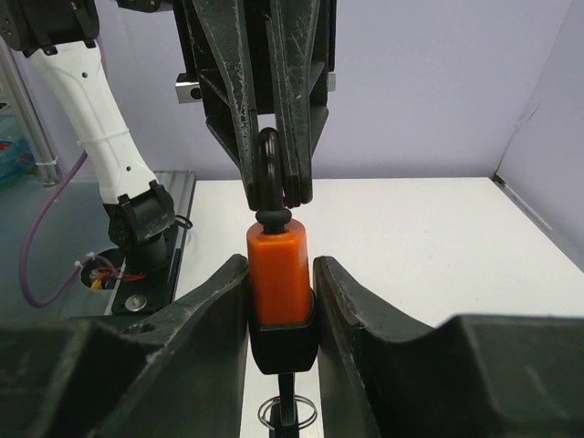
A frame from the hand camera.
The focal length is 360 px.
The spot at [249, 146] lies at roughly 11 cm from the camera.
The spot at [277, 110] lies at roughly 11 cm from the camera.
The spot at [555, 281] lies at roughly 60 cm from the camera.
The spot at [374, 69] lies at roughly 72 cm from the camera.
